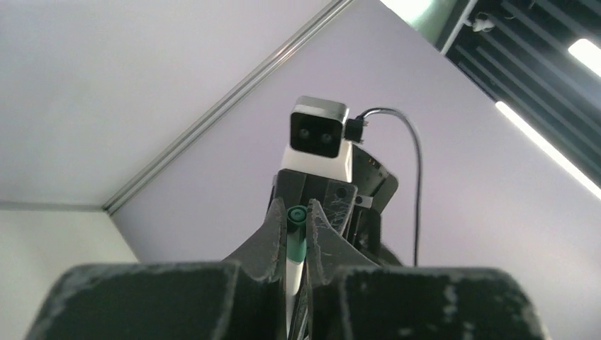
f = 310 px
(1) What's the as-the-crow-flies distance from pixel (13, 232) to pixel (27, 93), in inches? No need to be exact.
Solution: The distance is about 10 in.
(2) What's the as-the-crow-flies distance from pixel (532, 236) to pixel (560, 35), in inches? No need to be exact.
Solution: The distance is about 74 in.
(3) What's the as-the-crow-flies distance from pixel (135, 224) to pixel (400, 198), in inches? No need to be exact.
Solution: The distance is about 28 in.
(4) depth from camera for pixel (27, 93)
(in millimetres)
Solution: 452 mm from the camera.
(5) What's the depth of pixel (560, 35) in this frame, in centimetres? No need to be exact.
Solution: Looks like 187 cm.
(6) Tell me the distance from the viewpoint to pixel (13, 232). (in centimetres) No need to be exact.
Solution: Estimated at 53 cm.
